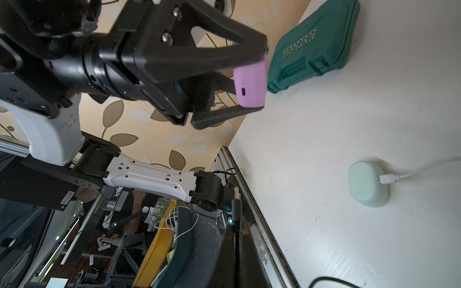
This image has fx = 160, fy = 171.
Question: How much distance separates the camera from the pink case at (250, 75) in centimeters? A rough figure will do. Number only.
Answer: 12

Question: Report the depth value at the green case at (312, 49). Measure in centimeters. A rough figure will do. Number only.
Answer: 39

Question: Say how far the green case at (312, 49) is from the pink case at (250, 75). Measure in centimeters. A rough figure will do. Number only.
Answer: 35

